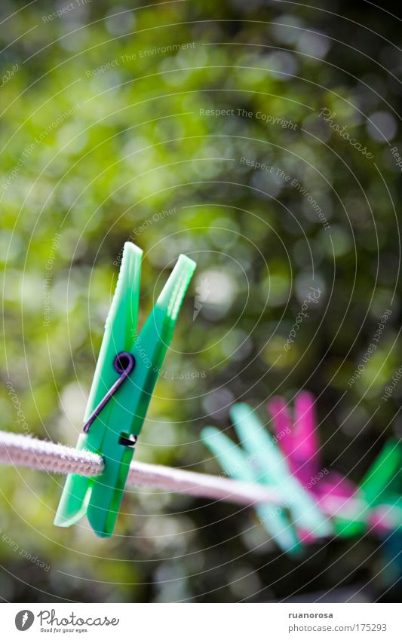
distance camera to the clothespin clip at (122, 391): 25 cm
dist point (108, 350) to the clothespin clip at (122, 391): 1 cm
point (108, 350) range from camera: 25 cm
